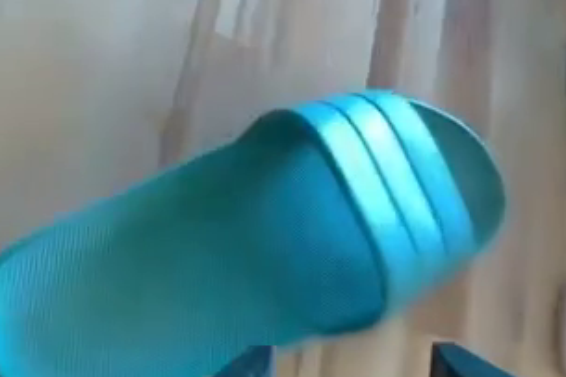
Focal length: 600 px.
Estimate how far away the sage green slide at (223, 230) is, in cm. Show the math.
Physical size ~ 8.9 cm
Edge pixels: (189, 162), (280, 344)
Apparent size = sqrt((280 - 189)**2 + (344 - 162)**2) = 203 px
Distance = focal length * physical size / apparent size = 600 * 8.9 / 203 = 26.3 cm
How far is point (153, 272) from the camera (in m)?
0.249
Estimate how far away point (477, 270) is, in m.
0.351
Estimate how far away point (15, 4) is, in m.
0.252
